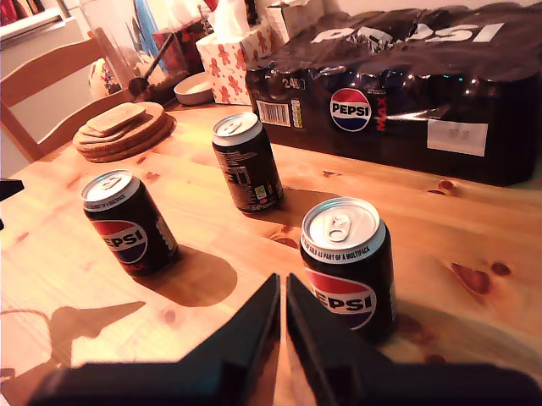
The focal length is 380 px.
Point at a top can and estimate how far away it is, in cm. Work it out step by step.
Location: (343, 230)
Edges: (301, 230), (384, 230)
Span in the image = 384 - 301 = 83 px
Real span ~ 5.7 cm
Depth = focal length * real span / span in the image = 380 * 5.7 / 83 = 26.1 cm
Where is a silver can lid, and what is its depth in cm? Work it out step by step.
Location: (238, 128)
Edges: (214, 135), (260, 122)
Span in the image = sqrt((260 - 214)**2 + (135 - 122)**2) = 48 px
Real span ~ 5.3 cm
Depth = focal length * real span / span in the image = 380 * 5.3 / 48 = 42.0 cm
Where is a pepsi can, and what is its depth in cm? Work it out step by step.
Location: (345, 249)
Edges: (308, 273), (392, 267)
Span in the image = sqrt((392 - 308)**2 + (273 - 267)**2) = 84 px
Real span ~ 5.9 cm
Depth = focal length * real span / span in the image = 380 * 5.9 / 84 = 26.7 cm
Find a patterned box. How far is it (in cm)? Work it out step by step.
Location: (224, 61)
Edges: (234, 41), (246, 104)
Span in the image = sqrt((246 - 234)**2 + (104 - 41)**2) = 64 px
Real span ~ 11.6 cm
Depth = focal length * real span / span in the image = 380 * 11.6 / 64 = 68.9 cm
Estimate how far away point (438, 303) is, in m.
0.33
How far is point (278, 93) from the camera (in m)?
0.54
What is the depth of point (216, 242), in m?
0.46
